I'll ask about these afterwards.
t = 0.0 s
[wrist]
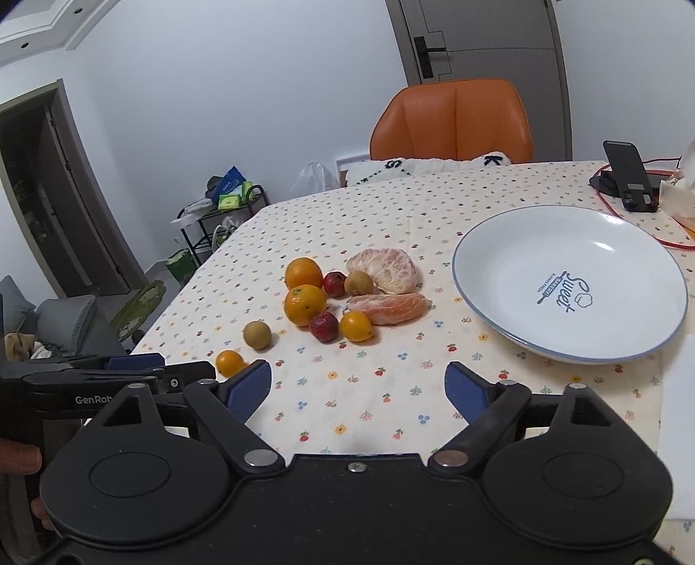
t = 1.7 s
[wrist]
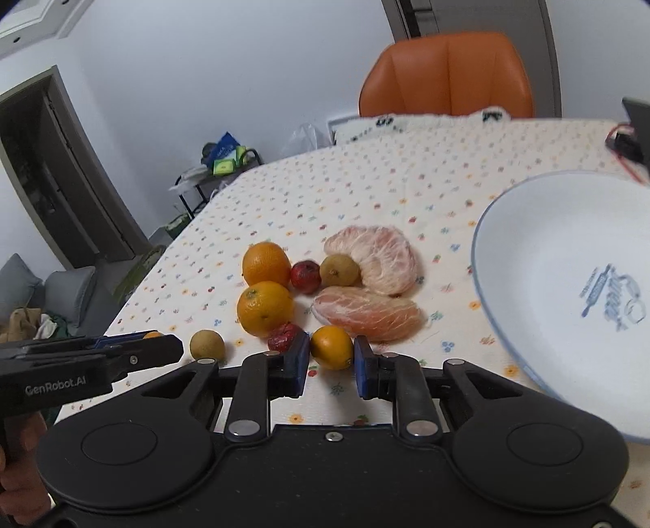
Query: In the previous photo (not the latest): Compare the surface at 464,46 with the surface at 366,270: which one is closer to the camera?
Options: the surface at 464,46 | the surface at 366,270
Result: the surface at 366,270
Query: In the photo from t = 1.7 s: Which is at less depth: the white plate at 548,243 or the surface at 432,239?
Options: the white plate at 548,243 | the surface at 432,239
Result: the white plate at 548,243
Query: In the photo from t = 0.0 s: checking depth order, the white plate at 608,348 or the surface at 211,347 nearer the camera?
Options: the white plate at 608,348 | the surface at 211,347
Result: the white plate at 608,348
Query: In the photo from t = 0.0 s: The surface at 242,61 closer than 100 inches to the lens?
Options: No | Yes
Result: Yes
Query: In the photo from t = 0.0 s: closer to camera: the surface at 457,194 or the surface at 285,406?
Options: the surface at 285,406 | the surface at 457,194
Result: the surface at 285,406
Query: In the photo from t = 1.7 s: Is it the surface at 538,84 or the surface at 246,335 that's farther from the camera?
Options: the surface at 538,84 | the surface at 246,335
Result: the surface at 538,84
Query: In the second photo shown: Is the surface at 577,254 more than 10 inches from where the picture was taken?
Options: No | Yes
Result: No
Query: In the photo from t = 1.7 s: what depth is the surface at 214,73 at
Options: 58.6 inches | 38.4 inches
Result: 58.6 inches
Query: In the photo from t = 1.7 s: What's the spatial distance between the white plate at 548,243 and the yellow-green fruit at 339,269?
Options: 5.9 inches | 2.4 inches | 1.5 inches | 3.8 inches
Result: 5.9 inches
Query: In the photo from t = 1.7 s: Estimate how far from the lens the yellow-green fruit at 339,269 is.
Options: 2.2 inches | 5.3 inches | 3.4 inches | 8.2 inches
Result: 8.2 inches
